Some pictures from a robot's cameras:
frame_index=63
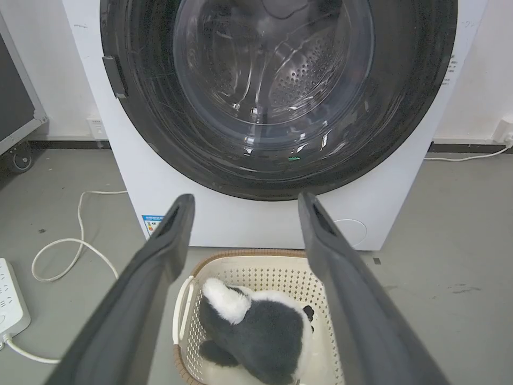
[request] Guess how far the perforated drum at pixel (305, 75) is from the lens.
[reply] 449 millimetres
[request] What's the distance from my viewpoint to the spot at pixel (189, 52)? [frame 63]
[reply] 415 millimetres
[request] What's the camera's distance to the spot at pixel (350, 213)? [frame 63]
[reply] 596 millimetres
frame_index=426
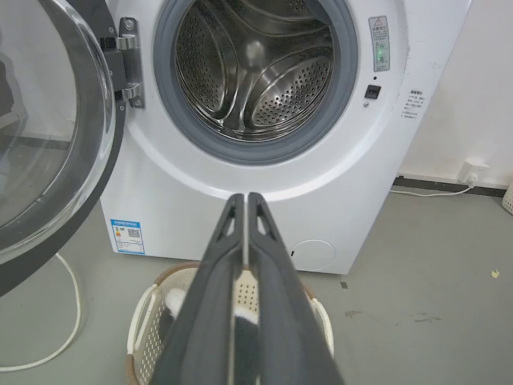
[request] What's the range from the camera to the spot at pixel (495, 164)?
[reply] 1105 millimetres
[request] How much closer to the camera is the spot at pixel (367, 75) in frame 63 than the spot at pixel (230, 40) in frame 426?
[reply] 306 millimetres
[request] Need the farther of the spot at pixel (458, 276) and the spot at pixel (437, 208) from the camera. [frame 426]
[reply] the spot at pixel (437, 208)
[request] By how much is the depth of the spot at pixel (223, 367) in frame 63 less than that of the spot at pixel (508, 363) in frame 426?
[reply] 77 millimetres
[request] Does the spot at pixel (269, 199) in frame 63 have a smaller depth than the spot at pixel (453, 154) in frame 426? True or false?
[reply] true
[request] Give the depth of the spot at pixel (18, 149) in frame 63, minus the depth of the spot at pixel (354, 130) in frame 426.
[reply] 512 millimetres
